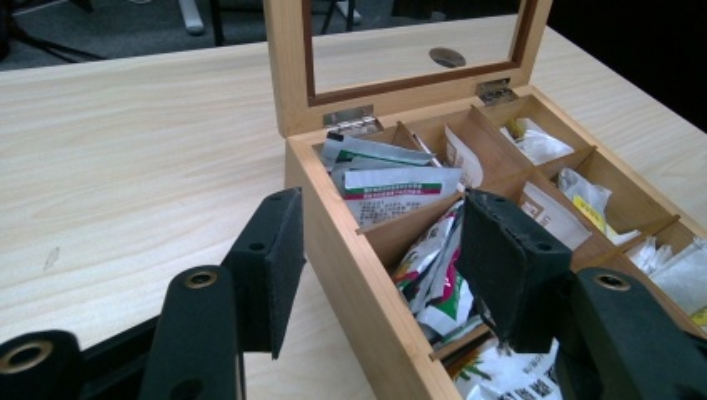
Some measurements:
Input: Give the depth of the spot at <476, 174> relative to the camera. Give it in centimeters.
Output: The spot at <476, 174> sits about 24.7 cm away.
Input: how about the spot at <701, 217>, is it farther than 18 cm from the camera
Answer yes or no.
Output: yes
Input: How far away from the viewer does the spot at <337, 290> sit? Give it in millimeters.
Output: It's 221 mm away.
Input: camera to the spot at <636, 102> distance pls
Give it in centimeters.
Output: I'd estimate 47.8 cm.
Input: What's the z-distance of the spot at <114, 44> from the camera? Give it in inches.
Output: That's 54.7 in.
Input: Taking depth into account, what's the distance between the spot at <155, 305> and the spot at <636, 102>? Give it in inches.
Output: approx 23.4 in
